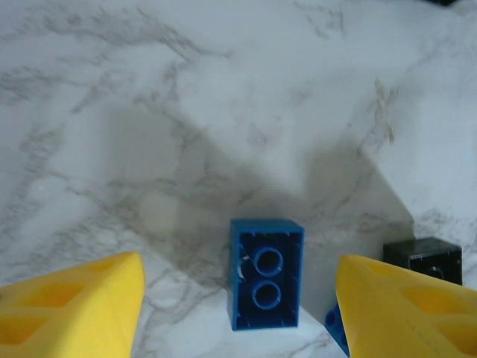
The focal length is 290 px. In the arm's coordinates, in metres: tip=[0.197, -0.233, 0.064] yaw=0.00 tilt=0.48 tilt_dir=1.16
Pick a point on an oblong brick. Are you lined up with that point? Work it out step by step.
Oblong brick: at (266, 274)
Spot straight below the gripper: (218, 227)
Error right in the image ≈ 0.018 m
Error up in the image ≈ -0.016 m
Image right, in the arm's axes = (cos(yaw), sin(yaw)) = (cos(0.00), sin(0.00)) = (1.000, 0.000)
Image up, in the arm's axes = (-sin(yaw), cos(yaw)) = (0.000, 1.000)
Move = error right × image right + error up × image up = 0.018 × (1.000, 0.000) + (-0.016) × (0.000, 1.000) = (0.018, -0.016) m
Goal = tip + move = (0.197, -0.233) + (0.018, -0.016) = (0.215, -0.249) m
Distance to move = √(0.018² + (-0.016)²) = 0.024 m
Lined up (within 0.02 m)? 0.024 ≥ 0.02, so no
